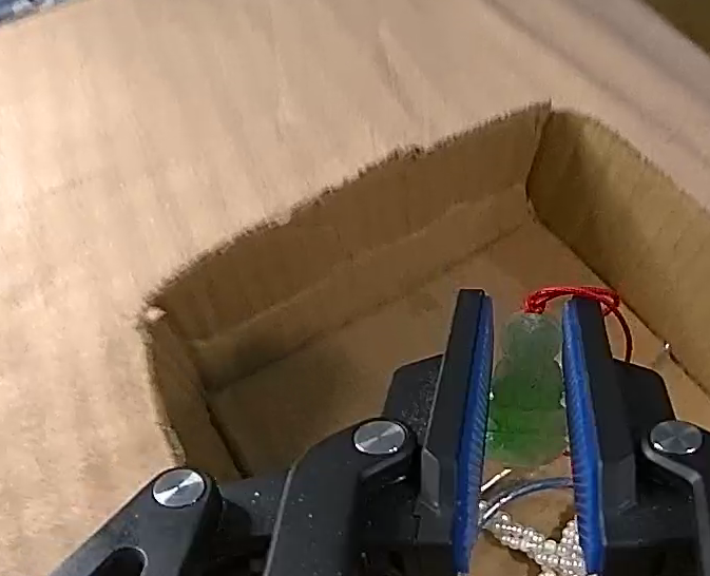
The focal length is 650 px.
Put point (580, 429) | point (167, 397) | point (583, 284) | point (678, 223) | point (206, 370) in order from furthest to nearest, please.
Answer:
point (583, 284) > point (206, 370) > point (678, 223) > point (167, 397) > point (580, 429)

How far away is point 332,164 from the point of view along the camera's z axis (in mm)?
296

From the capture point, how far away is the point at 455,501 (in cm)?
8.0

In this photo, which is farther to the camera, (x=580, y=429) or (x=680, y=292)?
(x=680, y=292)

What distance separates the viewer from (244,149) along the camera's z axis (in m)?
0.301

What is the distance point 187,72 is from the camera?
33.0 centimetres

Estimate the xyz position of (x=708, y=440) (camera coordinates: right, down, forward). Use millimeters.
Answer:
(45, 22, 76)

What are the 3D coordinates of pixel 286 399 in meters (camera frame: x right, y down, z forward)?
(-0.025, 0.039, 0.228)

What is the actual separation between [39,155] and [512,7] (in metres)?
0.286

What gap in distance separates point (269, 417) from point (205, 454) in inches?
1.56

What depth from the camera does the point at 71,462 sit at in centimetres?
22.3

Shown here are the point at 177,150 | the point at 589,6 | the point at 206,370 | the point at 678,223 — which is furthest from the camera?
the point at 589,6

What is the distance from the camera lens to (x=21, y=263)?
0.269m

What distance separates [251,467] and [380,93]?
197 millimetres

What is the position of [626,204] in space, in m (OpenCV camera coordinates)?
(0.097, -0.029, 0.218)

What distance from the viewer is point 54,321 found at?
0.834 feet

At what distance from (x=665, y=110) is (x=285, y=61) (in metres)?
0.208

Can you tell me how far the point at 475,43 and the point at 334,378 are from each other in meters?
0.211

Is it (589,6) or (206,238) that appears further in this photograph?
(589,6)

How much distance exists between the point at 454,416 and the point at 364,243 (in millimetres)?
140

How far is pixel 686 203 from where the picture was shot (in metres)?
0.195

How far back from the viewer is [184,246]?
27.3cm

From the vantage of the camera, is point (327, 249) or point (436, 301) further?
point (436, 301)
